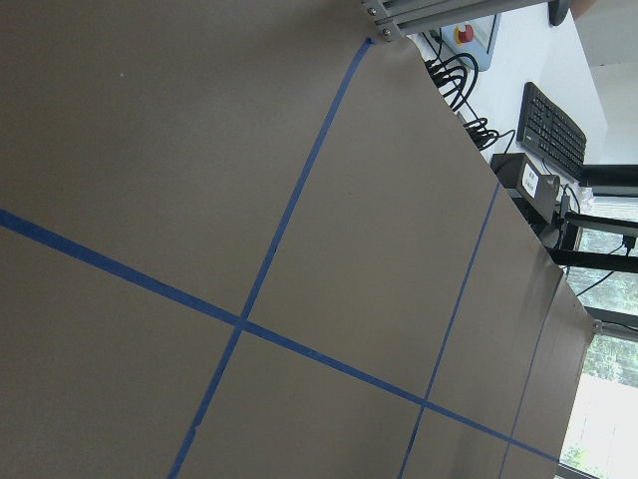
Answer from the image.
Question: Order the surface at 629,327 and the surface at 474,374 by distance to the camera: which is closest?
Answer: The surface at 474,374.

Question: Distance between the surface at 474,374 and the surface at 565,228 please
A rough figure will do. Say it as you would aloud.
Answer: Sixty-nine centimetres.

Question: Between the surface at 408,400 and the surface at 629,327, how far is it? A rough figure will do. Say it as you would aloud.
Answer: Ninety-two centimetres.

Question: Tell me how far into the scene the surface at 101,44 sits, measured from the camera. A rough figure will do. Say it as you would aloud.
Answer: Thirty-four centimetres.

